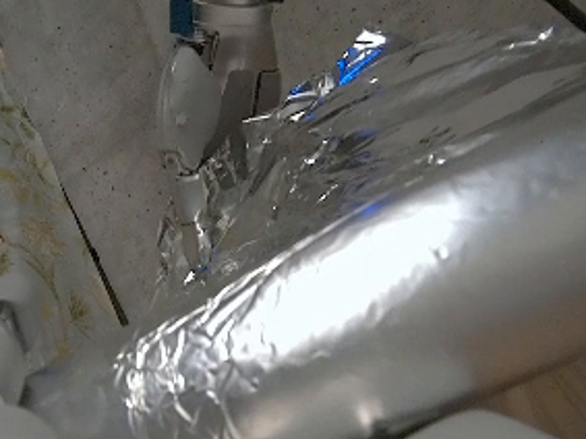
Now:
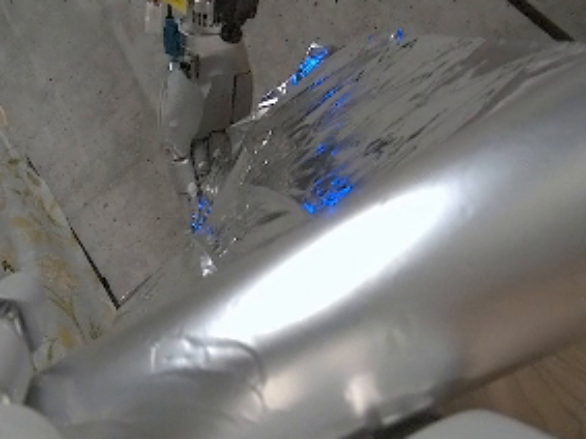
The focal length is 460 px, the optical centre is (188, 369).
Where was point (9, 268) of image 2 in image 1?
out of view
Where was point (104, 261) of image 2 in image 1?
[98, 233]
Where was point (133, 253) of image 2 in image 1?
[130, 228]
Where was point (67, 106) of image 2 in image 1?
[74, 59]
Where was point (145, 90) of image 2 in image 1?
[160, 50]
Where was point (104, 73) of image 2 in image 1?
[117, 27]
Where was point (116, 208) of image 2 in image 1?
[117, 176]
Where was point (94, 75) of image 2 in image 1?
[106, 28]
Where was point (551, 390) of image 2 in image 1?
out of view
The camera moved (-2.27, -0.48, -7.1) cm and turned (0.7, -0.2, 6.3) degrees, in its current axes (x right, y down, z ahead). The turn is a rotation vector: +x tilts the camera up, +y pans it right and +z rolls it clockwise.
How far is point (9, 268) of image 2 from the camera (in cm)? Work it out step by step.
In image 1: out of view, so can't triangulate
Depth ≈ 74.2 cm
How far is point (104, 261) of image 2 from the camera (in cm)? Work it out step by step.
In image 1: (98, 233)
Lens distortion: small, but non-square pixels can throw off triangulation
Depth ≈ 102.3 cm
